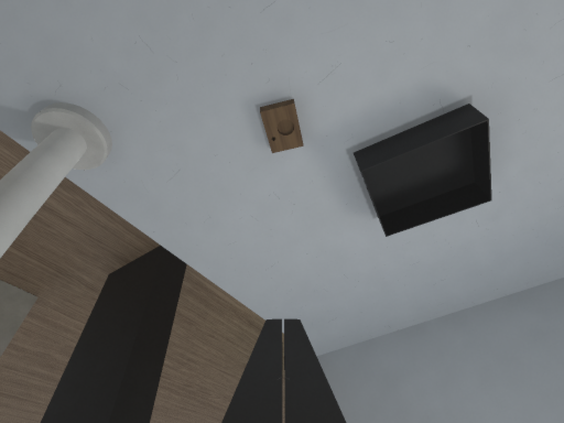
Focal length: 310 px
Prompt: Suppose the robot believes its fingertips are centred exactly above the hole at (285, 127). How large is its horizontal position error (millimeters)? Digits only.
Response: 70

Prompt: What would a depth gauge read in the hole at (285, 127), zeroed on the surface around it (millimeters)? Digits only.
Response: 6

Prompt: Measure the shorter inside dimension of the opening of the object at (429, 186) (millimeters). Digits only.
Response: 144

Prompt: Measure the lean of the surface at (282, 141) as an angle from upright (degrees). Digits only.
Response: 89

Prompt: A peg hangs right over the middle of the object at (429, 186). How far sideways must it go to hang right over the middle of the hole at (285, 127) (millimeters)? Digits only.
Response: 222

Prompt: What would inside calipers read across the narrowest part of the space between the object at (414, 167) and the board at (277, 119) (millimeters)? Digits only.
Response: 79

